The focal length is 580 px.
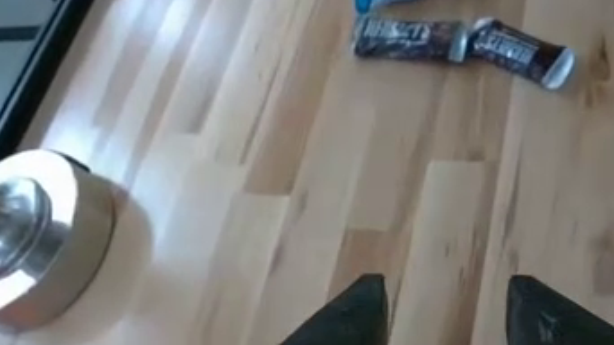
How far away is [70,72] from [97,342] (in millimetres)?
264

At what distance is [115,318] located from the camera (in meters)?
0.40

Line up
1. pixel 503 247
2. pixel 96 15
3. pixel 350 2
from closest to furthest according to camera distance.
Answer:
pixel 503 247, pixel 350 2, pixel 96 15

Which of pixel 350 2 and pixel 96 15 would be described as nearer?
pixel 350 2

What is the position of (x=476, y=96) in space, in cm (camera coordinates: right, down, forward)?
(10.7, -4.8, 35.9)

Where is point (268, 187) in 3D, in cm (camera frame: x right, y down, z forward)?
(-2.4, 1.0, 39.7)

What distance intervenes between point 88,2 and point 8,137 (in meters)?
0.15

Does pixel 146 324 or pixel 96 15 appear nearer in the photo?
pixel 146 324

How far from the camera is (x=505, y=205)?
31.6 centimetres

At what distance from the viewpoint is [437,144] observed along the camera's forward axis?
35.5 cm

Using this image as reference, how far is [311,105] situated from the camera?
0.41m

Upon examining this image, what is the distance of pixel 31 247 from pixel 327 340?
38.3 centimetres

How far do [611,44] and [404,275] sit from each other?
189mm

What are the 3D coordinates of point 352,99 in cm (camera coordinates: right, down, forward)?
(3.2, -4.9, 40.1)

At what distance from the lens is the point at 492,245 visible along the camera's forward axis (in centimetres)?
30.8

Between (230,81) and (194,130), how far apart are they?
0.05m

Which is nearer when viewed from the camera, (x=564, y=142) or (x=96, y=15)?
(x=564, y=142)

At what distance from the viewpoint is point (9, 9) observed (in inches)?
104.11

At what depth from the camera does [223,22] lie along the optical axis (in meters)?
0.50

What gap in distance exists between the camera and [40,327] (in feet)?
1.40

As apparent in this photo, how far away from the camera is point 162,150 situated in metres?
0.46

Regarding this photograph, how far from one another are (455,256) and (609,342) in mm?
250

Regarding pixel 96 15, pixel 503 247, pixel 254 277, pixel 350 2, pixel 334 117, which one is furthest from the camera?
pixel 96 15
